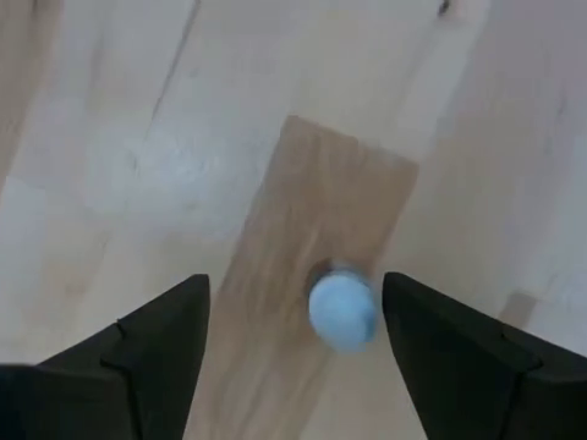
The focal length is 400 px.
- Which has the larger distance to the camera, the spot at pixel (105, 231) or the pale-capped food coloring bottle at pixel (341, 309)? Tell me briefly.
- It's the spot at pixel (105, 231).
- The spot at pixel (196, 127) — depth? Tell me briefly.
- Looks like 130 millimetres.
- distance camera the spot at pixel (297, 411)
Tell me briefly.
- Its depth is about 137 millimetres.
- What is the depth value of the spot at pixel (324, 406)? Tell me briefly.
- 137 millimetres from the camera.
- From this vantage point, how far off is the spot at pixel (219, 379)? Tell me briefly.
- I'd estimate 137 millimetres.
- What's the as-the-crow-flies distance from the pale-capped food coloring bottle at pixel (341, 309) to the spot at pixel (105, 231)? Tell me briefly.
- They're about 85 millimetres apart.
